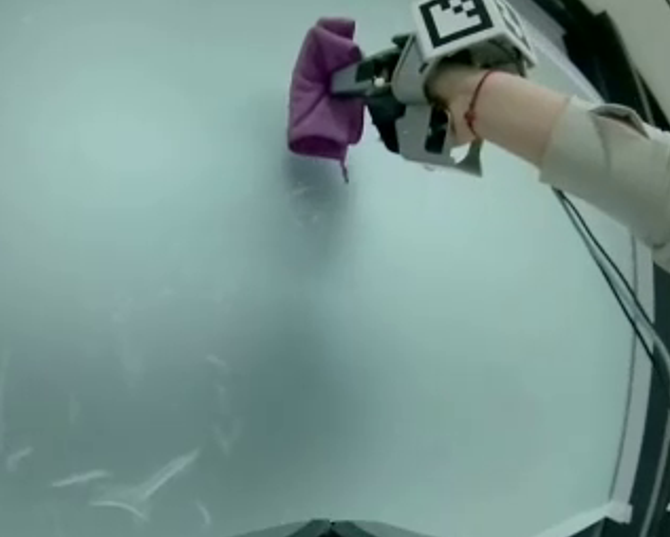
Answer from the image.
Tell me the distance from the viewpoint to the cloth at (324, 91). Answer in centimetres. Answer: 35.5
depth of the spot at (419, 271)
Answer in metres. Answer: 0.418
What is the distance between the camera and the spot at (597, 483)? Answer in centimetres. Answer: 54.3
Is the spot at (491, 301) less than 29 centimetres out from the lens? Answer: no
